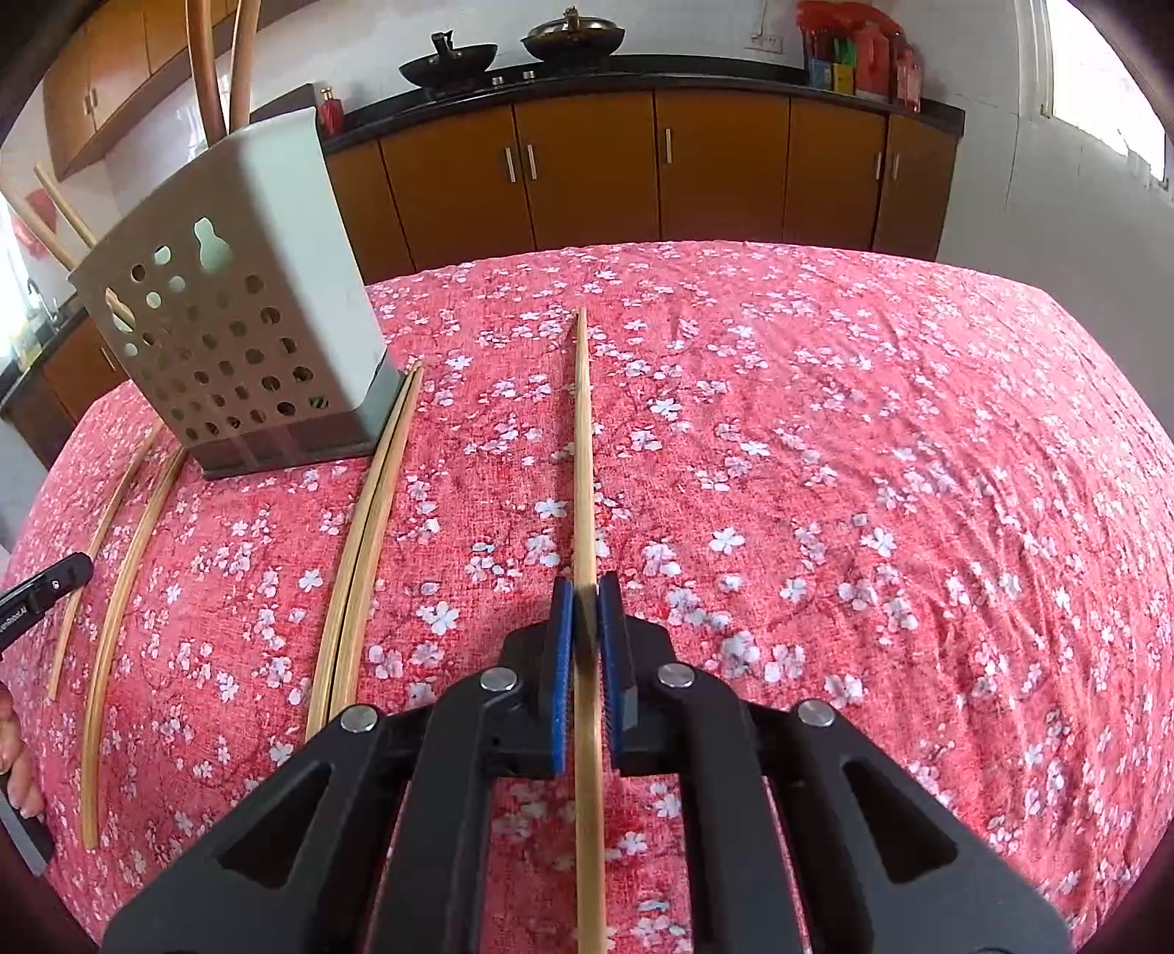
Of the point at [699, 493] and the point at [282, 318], the point at [282, 318] is higher.
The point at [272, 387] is 4.3 cm above the table.
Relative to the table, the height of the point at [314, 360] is 5.0 cm.
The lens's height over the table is 12.4 cm.
